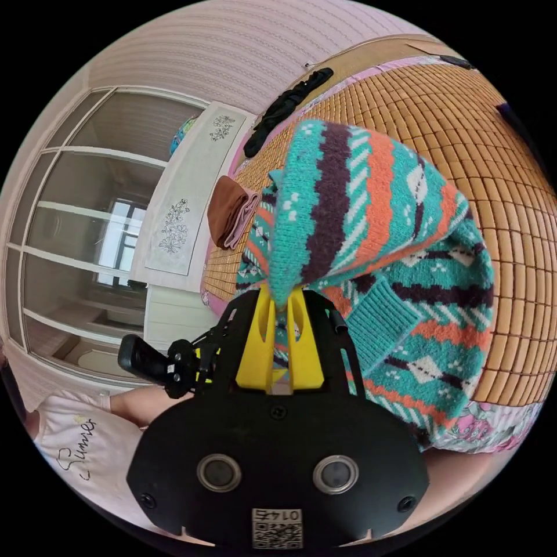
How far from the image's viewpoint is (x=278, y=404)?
0.046 meters

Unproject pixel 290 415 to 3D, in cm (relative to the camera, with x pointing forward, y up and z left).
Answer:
(4.3, -4.3, -0.4)

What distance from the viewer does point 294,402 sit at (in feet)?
0.153

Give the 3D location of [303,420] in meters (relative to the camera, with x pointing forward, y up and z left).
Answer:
(0.041, -0.044, -0.007)

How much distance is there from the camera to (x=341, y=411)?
43 millimetres

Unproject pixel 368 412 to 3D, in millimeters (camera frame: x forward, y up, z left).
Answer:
(41, -45, -31)

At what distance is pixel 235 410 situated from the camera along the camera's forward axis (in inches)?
1.72

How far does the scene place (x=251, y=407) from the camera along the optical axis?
4.5 cm

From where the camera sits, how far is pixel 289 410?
4.4 centimetres

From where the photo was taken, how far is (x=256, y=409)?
1.75 inches

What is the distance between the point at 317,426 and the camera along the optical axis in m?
0.039

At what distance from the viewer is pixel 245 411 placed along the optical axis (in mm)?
44
